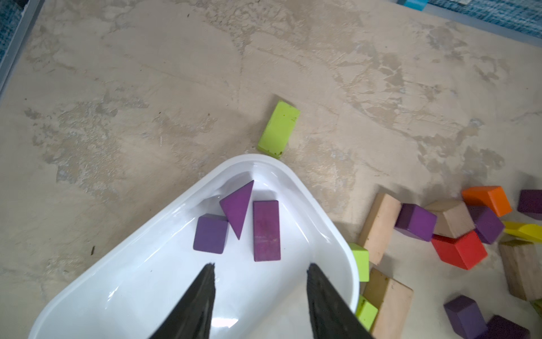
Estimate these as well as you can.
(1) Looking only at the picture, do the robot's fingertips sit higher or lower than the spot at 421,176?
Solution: Lower.
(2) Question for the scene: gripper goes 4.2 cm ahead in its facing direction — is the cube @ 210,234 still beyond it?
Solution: Yes.
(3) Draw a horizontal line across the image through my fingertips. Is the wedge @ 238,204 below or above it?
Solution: Above.
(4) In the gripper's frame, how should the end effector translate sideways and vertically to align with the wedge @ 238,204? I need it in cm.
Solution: left by 2.3 / down by 3.0
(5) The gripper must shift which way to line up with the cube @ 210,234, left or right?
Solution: left
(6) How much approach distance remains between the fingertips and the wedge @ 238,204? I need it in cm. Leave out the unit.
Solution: 8.9
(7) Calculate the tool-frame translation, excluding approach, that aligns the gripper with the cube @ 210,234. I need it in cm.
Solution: left by 4.9 / down by 5.0
